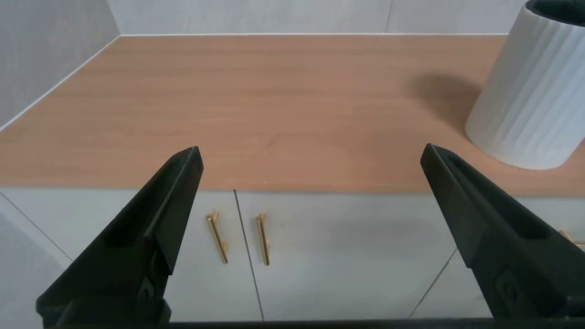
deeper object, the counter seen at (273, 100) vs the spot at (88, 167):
The counter seen at (273, 100)
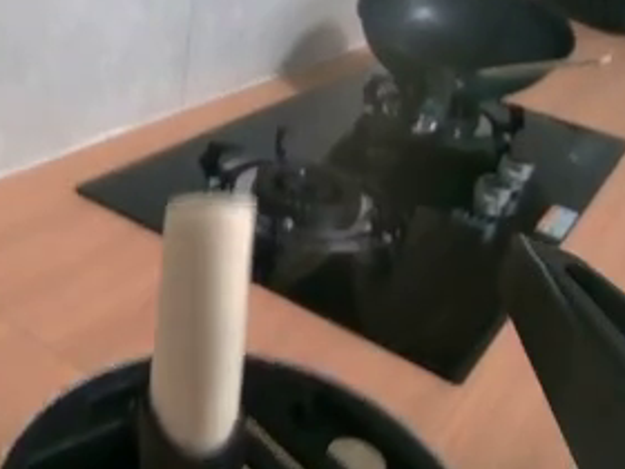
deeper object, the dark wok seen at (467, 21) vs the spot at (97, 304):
The dark wok seen at (467, 21)
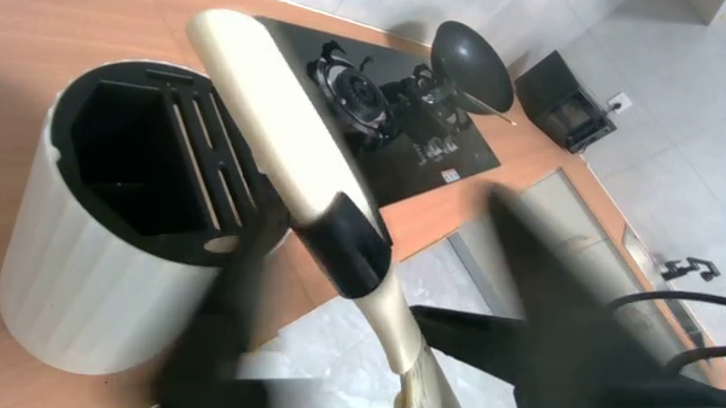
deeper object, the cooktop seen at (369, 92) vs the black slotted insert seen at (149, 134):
The cooktop
